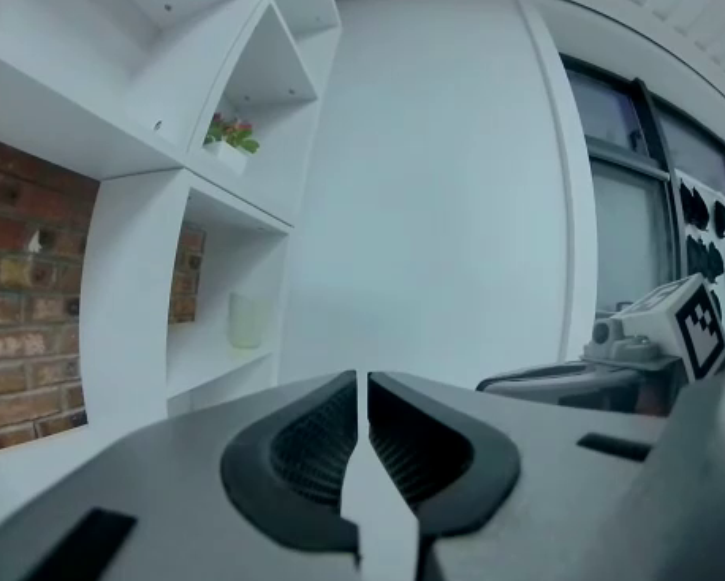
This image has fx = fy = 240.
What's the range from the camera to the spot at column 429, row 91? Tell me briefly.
Somewhere near 593 millimeters.
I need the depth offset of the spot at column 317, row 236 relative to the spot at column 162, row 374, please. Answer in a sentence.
That's about 439 millimeters.
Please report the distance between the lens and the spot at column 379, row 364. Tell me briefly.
Looks like 626 millimeters.
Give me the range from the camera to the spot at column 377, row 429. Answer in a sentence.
It's roughly 104 millimeters from the lens.
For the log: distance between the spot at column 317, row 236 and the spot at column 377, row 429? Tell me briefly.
597 millimeters or so.
